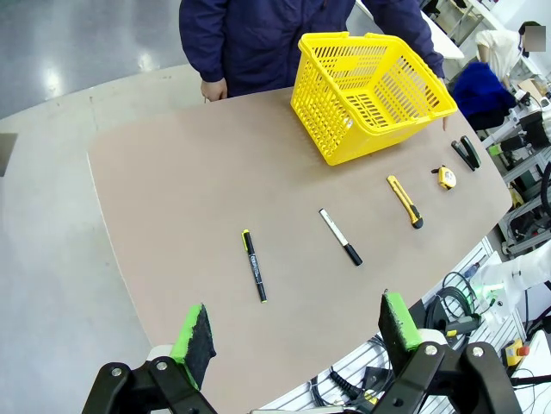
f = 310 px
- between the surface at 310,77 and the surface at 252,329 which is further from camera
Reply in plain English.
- The surface at 310,77.
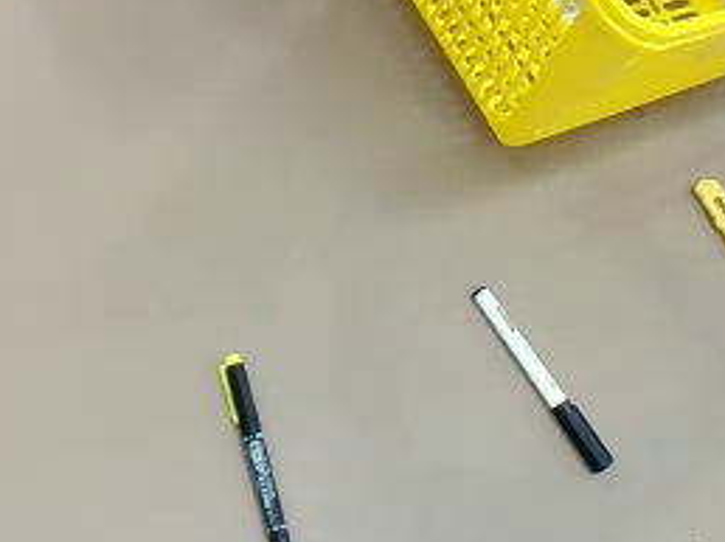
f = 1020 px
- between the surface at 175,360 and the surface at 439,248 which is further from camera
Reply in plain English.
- The surface at 439,248.
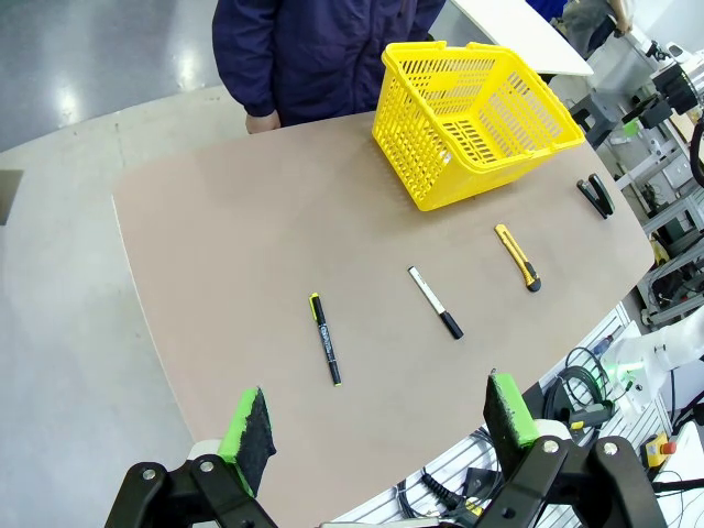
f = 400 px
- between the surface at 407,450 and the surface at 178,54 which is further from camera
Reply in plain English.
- The surface at 178,54.
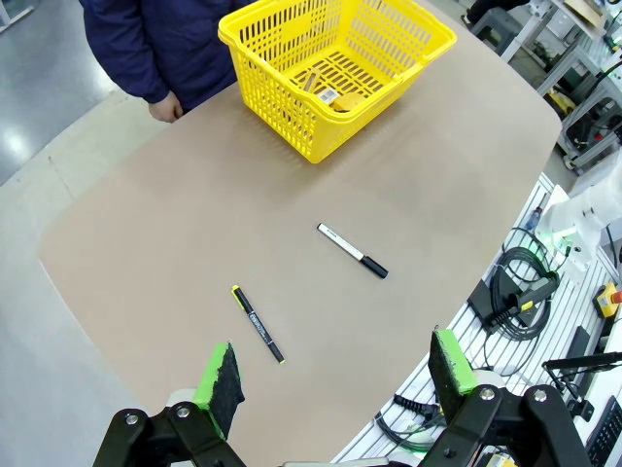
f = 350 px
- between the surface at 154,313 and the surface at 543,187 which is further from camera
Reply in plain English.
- The surface at 543,187.
